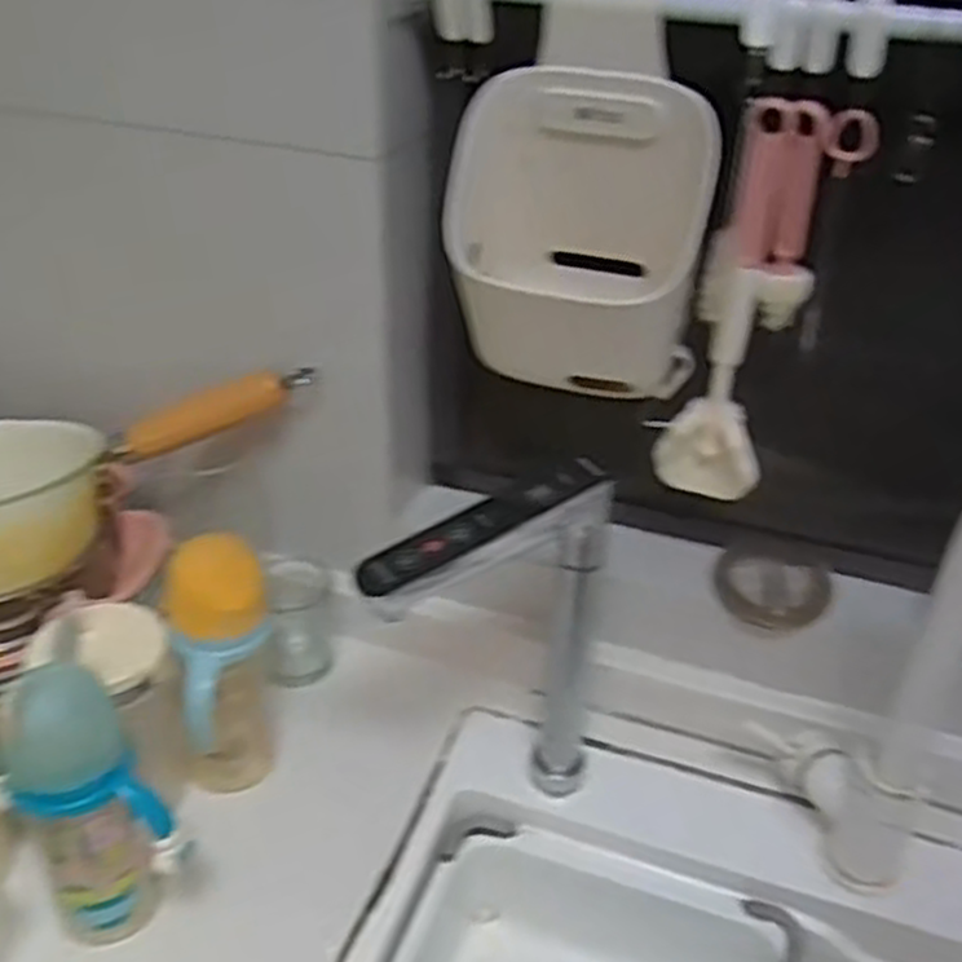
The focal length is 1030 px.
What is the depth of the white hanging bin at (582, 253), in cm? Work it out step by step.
Endpoints: (580, 68), (580, 394)
Real span ≈ 20.9 cm
Span in the image = 394 - 68 = 326 px
Depth = focal length · real span / span in the image = 1030 · 20.9 / 326 = 66.0 cm
